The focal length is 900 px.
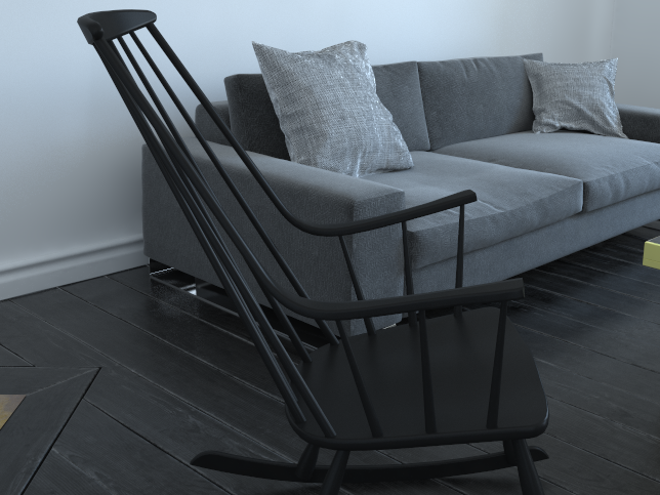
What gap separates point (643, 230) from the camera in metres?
3.92

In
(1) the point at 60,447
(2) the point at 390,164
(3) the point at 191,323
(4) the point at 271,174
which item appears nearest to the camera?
(1) the point at 60,447

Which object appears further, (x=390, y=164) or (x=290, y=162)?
(x=390, y=164)

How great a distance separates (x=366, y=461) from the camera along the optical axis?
6.86 feet

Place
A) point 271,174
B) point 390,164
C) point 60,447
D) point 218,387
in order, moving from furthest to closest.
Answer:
point 390,164
point 271,174
point 218,387
point 60,447

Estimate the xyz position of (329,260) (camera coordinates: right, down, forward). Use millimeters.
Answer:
(0, 36, 2527)

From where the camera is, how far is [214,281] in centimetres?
295

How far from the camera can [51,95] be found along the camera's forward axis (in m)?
3.00

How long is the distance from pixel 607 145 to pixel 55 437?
2.51 m

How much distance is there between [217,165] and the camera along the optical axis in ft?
5.67

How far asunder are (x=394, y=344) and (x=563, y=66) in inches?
105

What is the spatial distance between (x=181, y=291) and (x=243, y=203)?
4.69 ft

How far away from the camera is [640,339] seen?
276 centimetres

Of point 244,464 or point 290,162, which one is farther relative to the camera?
point 290,162

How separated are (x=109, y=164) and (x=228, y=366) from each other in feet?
3.32

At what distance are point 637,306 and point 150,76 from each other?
1882 millimetres

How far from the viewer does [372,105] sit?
308 centimetres

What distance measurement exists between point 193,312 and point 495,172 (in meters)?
1.16

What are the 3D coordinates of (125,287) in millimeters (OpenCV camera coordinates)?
(-694, 132, 3168)

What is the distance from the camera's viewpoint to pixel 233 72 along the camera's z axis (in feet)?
11.4

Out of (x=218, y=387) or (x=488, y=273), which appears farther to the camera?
(x=488, y=273)

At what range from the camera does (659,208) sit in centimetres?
375

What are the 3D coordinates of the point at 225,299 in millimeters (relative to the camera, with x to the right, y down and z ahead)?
(-341, 169, 3046)
